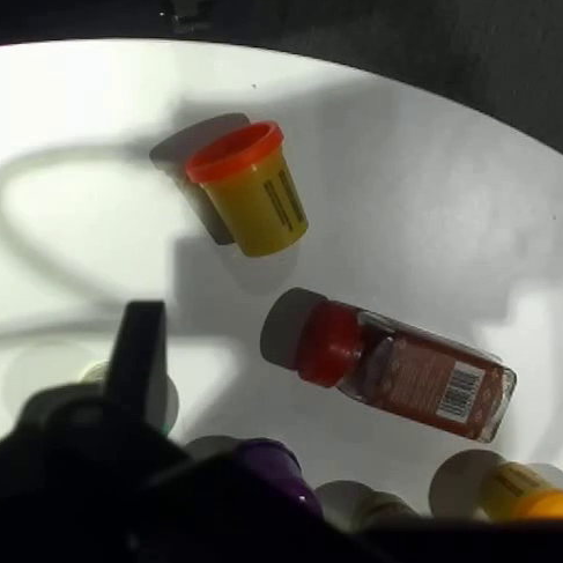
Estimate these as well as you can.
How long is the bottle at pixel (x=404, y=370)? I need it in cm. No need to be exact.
11 cm.
